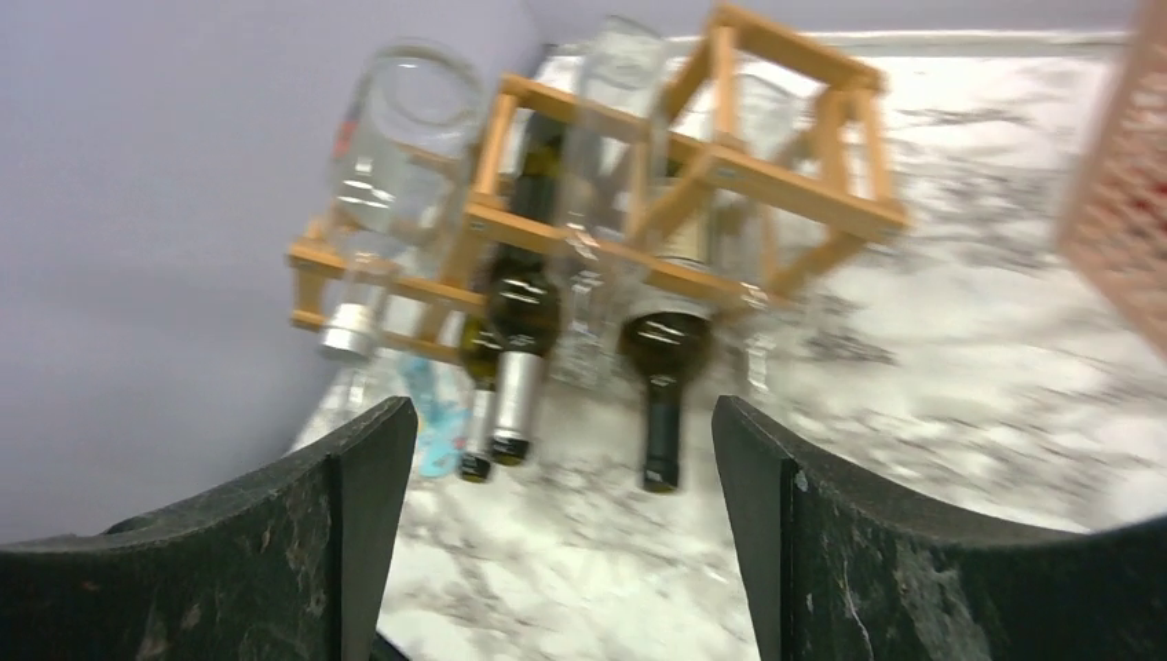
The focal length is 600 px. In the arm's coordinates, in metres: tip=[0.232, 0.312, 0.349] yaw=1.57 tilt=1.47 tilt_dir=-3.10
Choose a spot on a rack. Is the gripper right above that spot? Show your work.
Rack: pixel (719, 168)
Where the gripper would land: (773, 610)
Error right in the image ~ 0.040 m (measured parallel to the ground, though from here the point appears left of the landing spot)
Error up in the image ~ 0.171 m
Image right, in the arm's axes = (cos(yaw), sin(yaw)) = (cos(1.57), sin(1.57)) = (0.001, 1.000)
Image up, in the arm's axes = (-sin(yaw), cos(yaw)) = (-1.000, 0.001)
Move = error right * image right + error up * image up = 0.040 * (0.001, 1.000) + 0.171 * (-1.000, 0.001) = (-0.171, 0.040) m
New position = tip + move = (0.232, 0.312) + (-0.171, 0.040) = (0.061, 0.352) m
Length of the move = sqrt((-0.171)**2 + 0.040**2) = 0.176 m
Lined up (within 0.02 m)? 0.176 >= 0.02, so no
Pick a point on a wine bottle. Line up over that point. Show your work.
Wine bottle: pixel (479, 347)
Where the gripper would land: (773, 610)
Error right in the image ~ -0.185 m
Error up in the image ~ 0.196 m
Image right, in the arm's axes = (cos(yaw), sin(yaw)) = (cos(1.57), sin(1.57)) = (0.001, 1.000)
Image up, in the arm's axes = (-sin(yaw), cos(yaw)) = (-1.000, 0.001)
Move = error right * image right + error up * image up = -0.185 * (0.001, 1.000) + 0.196 * (-1.000, 0.001) = (-0.196, -0.185) m
New position = tip + move = (0.232, 0.312) + (-0.196, -0.185) = (0.036, 0.127) m
Length of the move = sqrt((-0.196)**2 + (-0.185)**2) = 0.270 m
Lined up before the move (within 0.02 m)? 0.270 >= 0.02, so no
